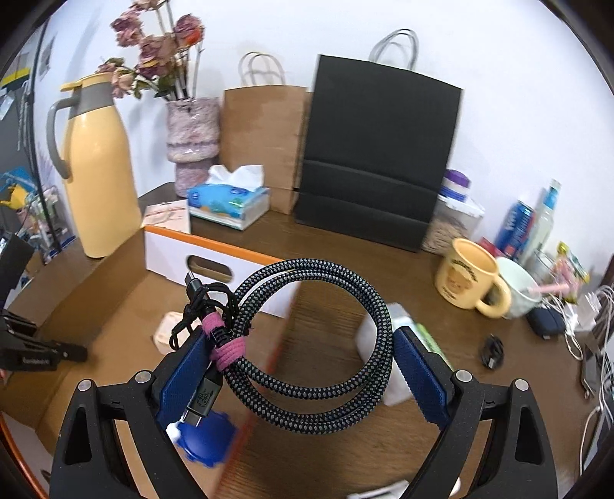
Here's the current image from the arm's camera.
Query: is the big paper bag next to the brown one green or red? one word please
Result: black
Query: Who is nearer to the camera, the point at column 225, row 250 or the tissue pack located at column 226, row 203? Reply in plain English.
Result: The point at column 225, row 250, by the look of it.
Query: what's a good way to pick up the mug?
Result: by its handle, keeping it upright
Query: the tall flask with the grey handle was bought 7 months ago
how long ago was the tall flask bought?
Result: 7 months ago
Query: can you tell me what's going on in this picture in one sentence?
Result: a gripper is holding a coiled black braided cable over an open cardboard box on a cluttered brown table, with paper bags, a flask, a vase of flowers and a mug behind it.
